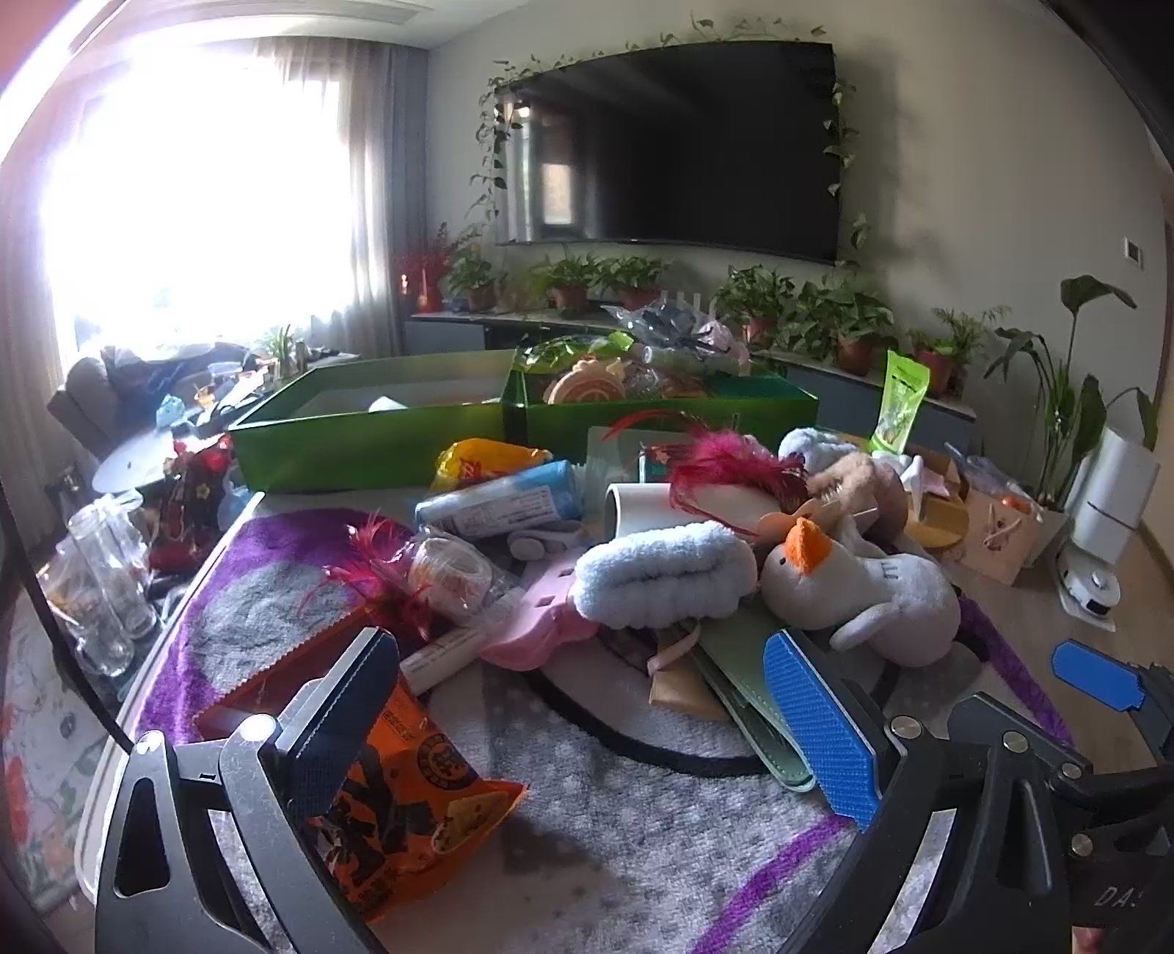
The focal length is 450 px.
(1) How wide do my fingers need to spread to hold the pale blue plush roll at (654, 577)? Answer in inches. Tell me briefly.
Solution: Best guess: 1.7 inches.
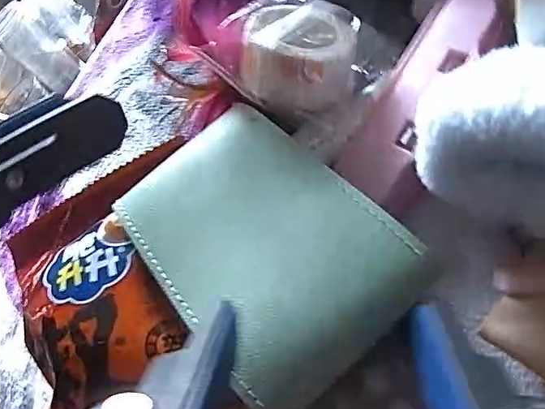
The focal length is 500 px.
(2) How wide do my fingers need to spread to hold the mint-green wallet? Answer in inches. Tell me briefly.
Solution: Best guess: 2.4 inches.
